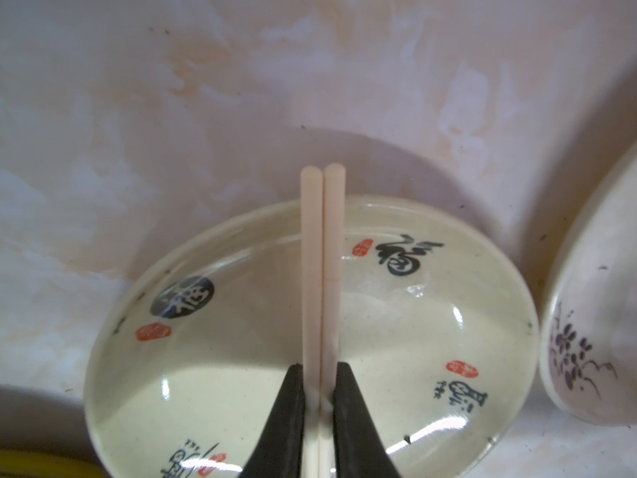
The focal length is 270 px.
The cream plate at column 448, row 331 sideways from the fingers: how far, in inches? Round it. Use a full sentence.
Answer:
To line the gripper up with the cream plate at column 448, row 331, it needs to move 2 inches right.
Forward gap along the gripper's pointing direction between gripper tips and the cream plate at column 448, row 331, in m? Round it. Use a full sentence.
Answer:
Ignoring sideways offset, the cream plate at column 448, row 331 is ahead of the fingertips along the approach axis by 0.01 metres.
